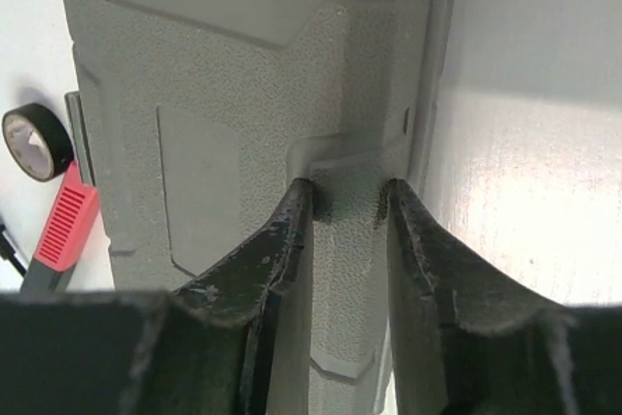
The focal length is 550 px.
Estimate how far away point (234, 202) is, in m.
0.170
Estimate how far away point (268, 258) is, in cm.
9.1
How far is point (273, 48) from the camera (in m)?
0.138
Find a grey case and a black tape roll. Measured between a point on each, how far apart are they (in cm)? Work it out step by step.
Grey case: at (259, 4), depth ≈ 13.5 cm
Black tape roll: at (35, 135), depth ≈ 29.6 cm
Offset in the image plane ≈ 15.6 cm
Depth offset = 29.6 - 13.5 = 16.1 cm
Total distance = √(offset in the image plane² + depth offset²) = √(15.6² + 16.1²) = 22.4 cm
